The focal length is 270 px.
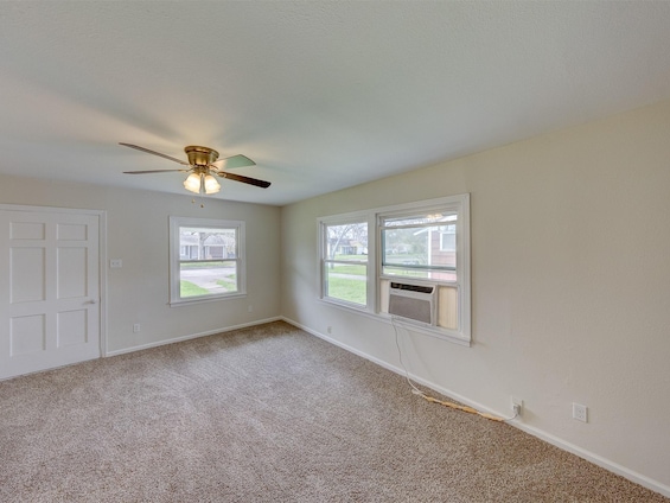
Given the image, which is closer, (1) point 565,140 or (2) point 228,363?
(1) point 565,140

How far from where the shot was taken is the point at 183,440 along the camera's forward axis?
2.04 m

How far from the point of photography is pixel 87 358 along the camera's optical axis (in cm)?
336

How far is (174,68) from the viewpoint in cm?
121

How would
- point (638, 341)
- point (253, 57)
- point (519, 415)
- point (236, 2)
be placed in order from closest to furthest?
point (236, 2) → point (253, 57) → point (638, 341) → point (519, 415)

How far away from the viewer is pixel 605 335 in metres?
1.90

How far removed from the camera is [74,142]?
2007 millimetres

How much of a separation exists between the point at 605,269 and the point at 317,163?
91.5 inches

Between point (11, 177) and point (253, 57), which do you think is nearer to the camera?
point (253, 57)

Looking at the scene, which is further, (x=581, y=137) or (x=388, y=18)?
(x=581, y=137)

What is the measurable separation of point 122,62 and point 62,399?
10.4 ft

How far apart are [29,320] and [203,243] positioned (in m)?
2.21

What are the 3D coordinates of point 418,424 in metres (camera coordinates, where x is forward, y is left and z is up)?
(2.33, -0.69, -1.45)

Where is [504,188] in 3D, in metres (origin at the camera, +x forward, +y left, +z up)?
(2.34, -1.40, 0.53)

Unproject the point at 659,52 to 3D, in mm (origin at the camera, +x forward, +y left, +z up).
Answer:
(1250, -1403, 863)

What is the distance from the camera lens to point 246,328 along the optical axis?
15.8 feet

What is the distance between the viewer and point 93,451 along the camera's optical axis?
6.21ft

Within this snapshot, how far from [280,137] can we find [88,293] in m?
3.44

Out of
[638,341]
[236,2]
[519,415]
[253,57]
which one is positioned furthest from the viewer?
[519,415]

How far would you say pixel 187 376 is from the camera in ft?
9.97

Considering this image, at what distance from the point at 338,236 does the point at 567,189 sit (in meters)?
2.71

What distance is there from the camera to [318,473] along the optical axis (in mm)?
1794

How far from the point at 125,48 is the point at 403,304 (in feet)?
9.67
